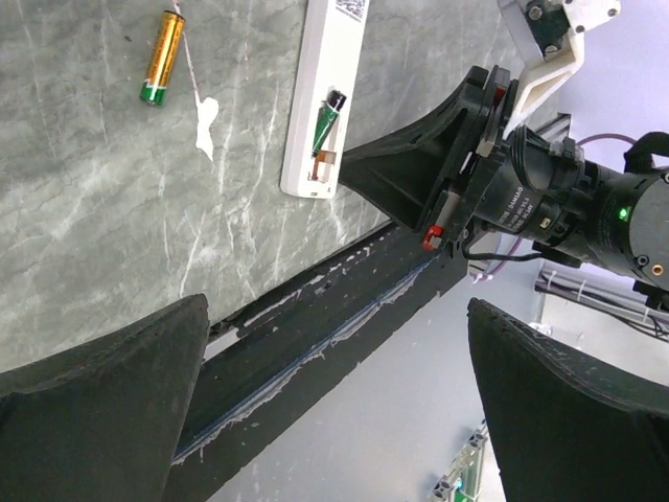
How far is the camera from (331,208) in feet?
1.138

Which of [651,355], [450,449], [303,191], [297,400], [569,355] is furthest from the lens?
[651,355]

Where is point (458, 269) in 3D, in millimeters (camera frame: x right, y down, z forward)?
(150, 22, 539)

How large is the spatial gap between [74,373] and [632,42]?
0.784 m

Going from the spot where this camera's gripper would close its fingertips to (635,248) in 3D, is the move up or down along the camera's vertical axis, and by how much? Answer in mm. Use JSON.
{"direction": "up", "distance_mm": 20}

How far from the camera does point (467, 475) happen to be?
806 millimetres

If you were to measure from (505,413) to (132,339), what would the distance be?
0.298 ft

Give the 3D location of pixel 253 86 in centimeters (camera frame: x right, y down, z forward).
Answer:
(-4.7, -9.6, 26.5)

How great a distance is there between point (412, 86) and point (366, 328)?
0.219 metres

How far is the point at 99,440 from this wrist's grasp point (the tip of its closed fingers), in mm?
79

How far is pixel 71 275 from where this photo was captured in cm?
22.0

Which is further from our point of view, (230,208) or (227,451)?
(227,451)

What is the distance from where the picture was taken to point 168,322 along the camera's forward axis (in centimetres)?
11.8

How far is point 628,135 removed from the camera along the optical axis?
67.2cm

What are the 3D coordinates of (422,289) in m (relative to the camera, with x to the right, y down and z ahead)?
(0.096, 0.041, 0.483)

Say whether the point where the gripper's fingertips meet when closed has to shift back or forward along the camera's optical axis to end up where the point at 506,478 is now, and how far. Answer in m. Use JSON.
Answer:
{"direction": "back", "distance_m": 0.040}

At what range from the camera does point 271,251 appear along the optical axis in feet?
1.025

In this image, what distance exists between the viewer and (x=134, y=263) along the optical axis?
0.242m

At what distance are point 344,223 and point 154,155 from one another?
0.165m

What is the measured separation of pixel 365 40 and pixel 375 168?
0.099m

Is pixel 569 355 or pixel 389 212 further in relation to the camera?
pixel 389 212

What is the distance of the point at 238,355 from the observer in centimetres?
31.5

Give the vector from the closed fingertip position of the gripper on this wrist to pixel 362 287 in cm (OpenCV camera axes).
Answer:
(2.5, 1.4, 25.4)

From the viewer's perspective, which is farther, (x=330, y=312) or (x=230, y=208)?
(x=330, y=312)

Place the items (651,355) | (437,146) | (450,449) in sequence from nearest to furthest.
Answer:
1. (437,146)
2. (450,449)
3. (651,355)

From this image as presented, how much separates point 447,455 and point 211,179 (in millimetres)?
642

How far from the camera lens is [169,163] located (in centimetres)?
24.1
